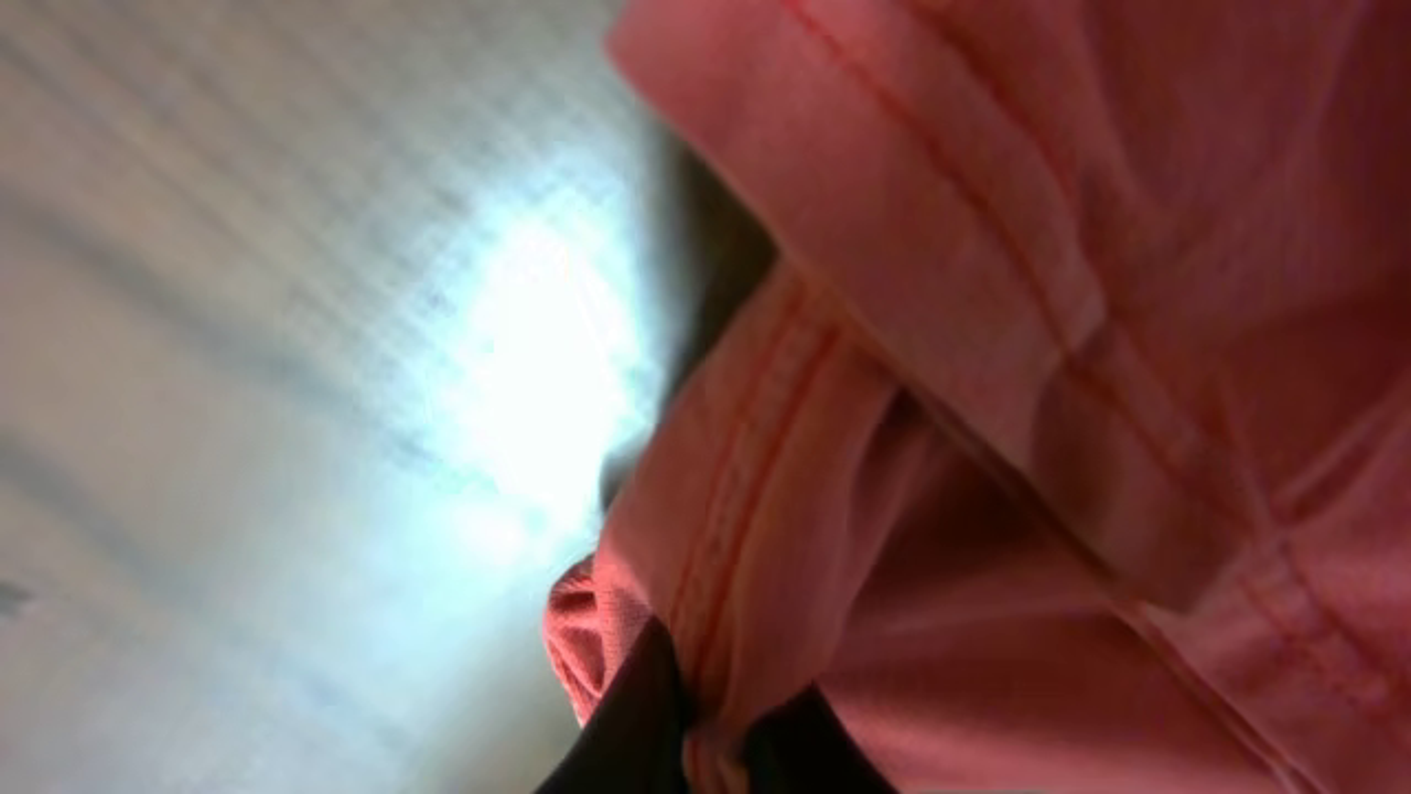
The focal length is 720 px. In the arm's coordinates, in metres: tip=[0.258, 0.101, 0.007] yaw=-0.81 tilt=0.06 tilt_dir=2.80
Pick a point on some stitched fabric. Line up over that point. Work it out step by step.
Stitched fabric: at (1010, 506)
Where the gripper would land: (713, 546)
Error right in the picture ≈ 0.044 m
Error up in the picture ≈ 0.010 m
Picture right, in the arm's axes = (cos(yaw), sin(yaw)) = (cos(-0.81), sin(-0.81)) = (0.689, -0.724)
Picture up, in the arm's axes = (-sin(yaw), cos(yaw)) = (0.724, 0.689)
Move = error right · picture right + error up · picture up = 0.044 · (0.689, -0.724) + 0.010 · (0.724, 0.689) = (0.038, -0.025) m
Goal = tip + move = (0.258, 0.101) + (0.038, -0.025) = (0.296, 0.076) m
Distance to move = √(0.038² + (-0.025)²) = 0.045 m
Lined up to begin with (within 0.02 m)? 0.045 ≥ 0.02, so no
